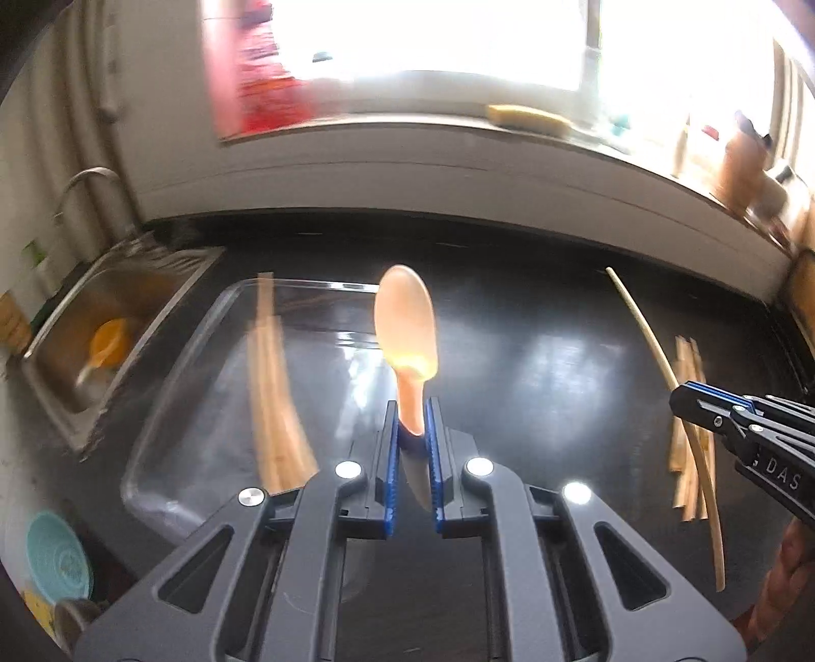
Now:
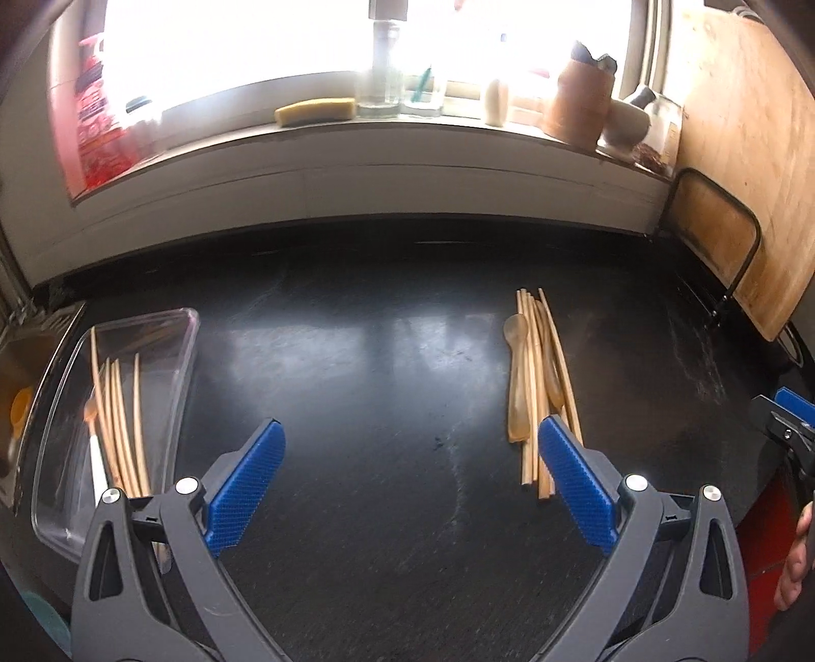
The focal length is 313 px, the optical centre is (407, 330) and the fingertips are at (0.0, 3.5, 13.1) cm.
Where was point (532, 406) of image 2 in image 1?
[687, 443]
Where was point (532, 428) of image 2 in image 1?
[688, 462]
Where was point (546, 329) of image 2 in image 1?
[700, 379]
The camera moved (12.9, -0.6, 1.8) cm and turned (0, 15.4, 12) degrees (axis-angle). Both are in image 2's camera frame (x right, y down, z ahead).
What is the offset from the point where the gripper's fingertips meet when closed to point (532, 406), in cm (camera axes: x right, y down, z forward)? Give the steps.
Match in image 1: (687, 443)
Lens distortion: too large to triangulate
Depth by eye ~ 26.5 cm
Right of the camera ~ 11.4 cm
Down from the camera ~ 6.9 cm
From the fingertips = (right, down, depth) - fingertips = (11.4, 6.9, 26.5) - (0.0, 3.5, 13.1) = (11.4, 3.4, 13.4) cm
Between the fingers? no
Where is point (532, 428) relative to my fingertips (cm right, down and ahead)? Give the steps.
Match in image 1: (688, 462)
Lens distortion: too large to triangulate
Depth by eye ~ 24.6 cm
Right of the camera ~ 10.8 cm
Down from the camera ~ 8.4 cm
From the fingertips = (right, down, depth) - fingertips = (10.8, 8.4, 24.6) - (0.0, 3.5, 13.1) = (10.8, 4.9, 11.5) cm
Between the fingers? no
